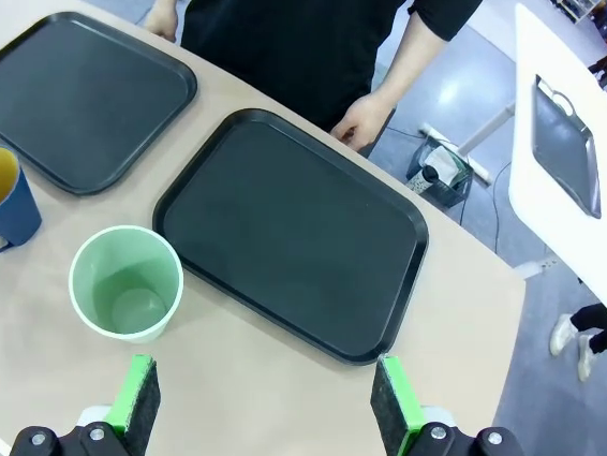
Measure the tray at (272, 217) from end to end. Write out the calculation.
Physical span ≈ 34.5 cm
Edges: (188, 165), (408, 299)
Apparent span = √((408 - 188)² + (299 - 165)²) = 258 px
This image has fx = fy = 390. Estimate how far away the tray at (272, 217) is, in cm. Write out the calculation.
Distance = focal length × physical span / apparent span = 390 × 34.5 / 258 = 52.2 cm
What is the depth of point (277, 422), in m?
0.423
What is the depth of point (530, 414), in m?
1.461
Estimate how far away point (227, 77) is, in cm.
57.0
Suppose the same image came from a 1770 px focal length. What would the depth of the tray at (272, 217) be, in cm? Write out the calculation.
Distance = focal length × physical span / apparent span = 1770 × 34.5 / 258 = 236.7 cm
